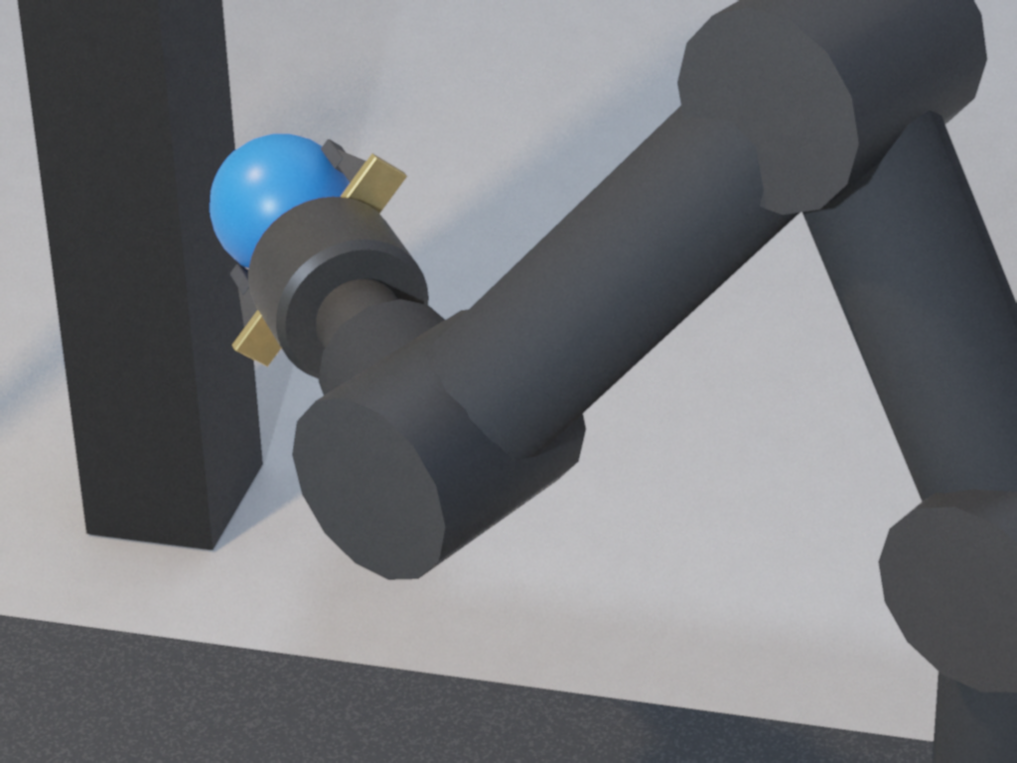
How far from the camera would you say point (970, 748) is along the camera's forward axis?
1204 mm

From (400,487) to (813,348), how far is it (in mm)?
2015

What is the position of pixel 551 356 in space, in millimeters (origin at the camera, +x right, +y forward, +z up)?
(18, 1159, 10)

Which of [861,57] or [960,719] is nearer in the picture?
[861,57]

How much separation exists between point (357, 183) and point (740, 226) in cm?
26.7

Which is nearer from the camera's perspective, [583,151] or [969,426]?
[969,426]

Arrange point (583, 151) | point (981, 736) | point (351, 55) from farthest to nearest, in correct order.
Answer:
point (351, 55), point (583, 151), point (981, 736)

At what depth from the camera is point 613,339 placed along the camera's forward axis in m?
1.16

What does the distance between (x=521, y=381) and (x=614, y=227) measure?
0.08m

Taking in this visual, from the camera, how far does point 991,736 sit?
1193mm

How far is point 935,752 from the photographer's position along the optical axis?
1.24 metres

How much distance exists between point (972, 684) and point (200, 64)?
63.42 inches

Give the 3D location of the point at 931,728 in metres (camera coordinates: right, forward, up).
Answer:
(0.388, 2.571, -0.318)

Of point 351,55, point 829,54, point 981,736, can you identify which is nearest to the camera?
point 829,54

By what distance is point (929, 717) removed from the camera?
8.480 feet

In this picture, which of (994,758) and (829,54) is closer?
(829,54)

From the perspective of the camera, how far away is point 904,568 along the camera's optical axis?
116.3cm

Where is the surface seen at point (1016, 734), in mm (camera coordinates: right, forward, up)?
(215, 1189, -150)

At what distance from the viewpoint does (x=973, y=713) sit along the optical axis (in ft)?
3.92

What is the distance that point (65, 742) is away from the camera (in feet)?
4.55

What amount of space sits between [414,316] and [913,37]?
10.50 inches

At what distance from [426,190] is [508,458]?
2322 millimetres

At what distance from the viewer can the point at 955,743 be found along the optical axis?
120.9 centimetres
